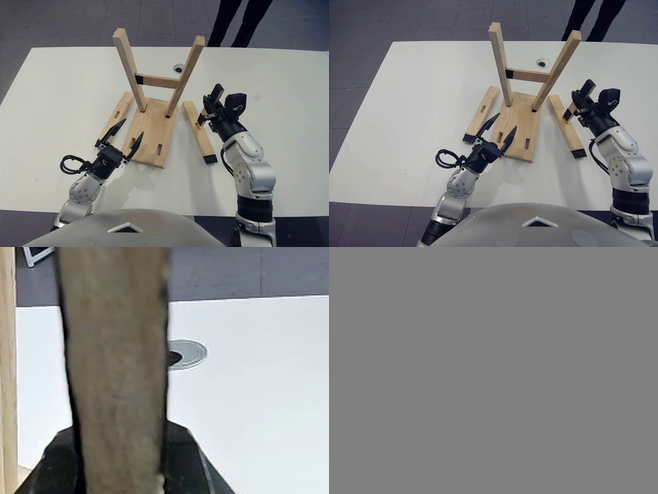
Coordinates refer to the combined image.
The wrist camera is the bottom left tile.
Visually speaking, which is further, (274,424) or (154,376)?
(274,424)

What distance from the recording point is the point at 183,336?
1.274ft

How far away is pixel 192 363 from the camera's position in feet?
1.116

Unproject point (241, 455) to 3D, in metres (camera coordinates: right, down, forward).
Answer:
(0.051, 0.056, 0.238)

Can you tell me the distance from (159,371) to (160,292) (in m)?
0.012

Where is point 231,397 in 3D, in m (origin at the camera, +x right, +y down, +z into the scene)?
(0.053, 0.022, 0.292)

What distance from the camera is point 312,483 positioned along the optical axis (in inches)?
8.46

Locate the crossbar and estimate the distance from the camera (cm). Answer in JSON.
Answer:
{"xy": [111, 313], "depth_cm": 5.3}

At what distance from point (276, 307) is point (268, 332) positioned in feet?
0.188

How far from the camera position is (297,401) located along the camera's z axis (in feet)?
0.921

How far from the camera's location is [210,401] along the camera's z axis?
0.290m

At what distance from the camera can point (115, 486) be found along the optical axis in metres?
0.058

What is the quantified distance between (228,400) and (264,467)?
73 millimetres

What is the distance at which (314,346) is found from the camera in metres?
0.344

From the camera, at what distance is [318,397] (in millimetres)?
283

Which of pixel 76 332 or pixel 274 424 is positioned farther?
pixel 274 424

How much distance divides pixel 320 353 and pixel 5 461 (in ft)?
0.928
